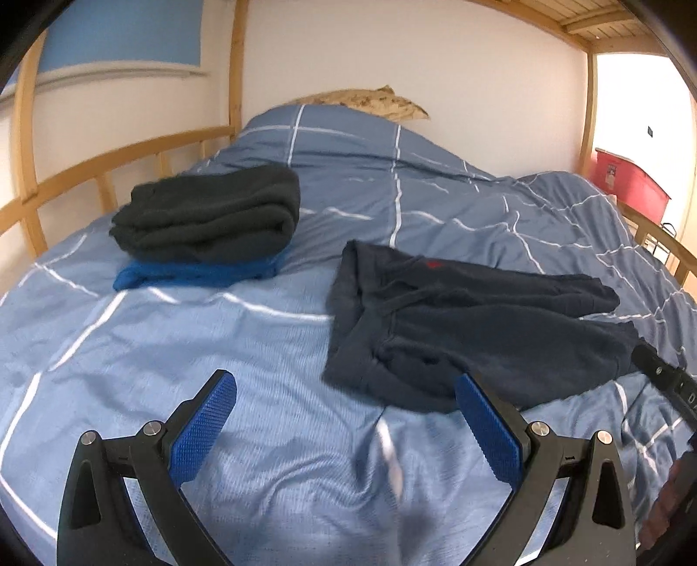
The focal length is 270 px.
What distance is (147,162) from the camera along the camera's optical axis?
0.658 m

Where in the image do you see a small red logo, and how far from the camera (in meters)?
[433,265], 0.340 meters

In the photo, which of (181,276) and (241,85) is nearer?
(181,276)

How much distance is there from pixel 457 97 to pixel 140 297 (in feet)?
4.524

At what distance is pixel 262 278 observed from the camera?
31.4 centimetres

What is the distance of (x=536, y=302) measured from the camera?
28.0 centimetres

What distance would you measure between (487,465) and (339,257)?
0.331 meters

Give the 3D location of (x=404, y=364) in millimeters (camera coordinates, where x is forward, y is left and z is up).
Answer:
(201, -46, -52)

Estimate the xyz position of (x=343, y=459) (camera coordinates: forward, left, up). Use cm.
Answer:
(15.4, 0.1, -10.7)

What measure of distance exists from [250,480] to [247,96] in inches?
60.27

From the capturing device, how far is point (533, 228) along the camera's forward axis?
564 mm

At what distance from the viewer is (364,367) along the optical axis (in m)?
0.203

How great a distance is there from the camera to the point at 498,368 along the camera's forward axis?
8.28 inches

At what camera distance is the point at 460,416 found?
0.178 m

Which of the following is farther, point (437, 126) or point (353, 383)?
point (437, 126)

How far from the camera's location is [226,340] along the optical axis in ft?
0.759

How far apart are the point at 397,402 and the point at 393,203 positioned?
1.455 ft

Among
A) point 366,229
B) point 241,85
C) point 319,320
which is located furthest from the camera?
point 241,85
